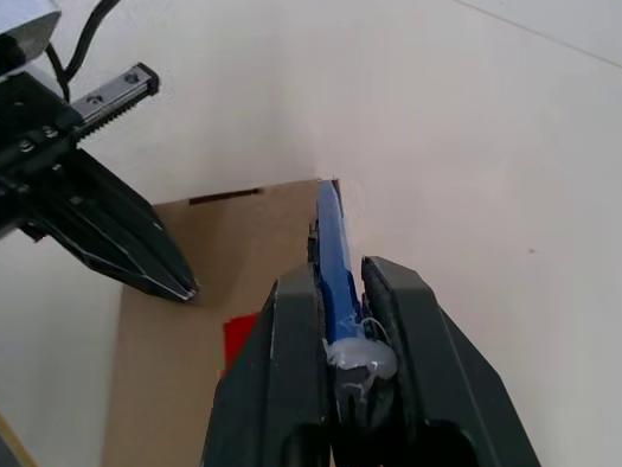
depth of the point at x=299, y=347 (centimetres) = 7
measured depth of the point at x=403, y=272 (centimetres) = 9
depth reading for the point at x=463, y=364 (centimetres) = 6
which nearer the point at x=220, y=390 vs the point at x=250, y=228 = point at x=220, y=390
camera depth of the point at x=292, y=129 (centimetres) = 28
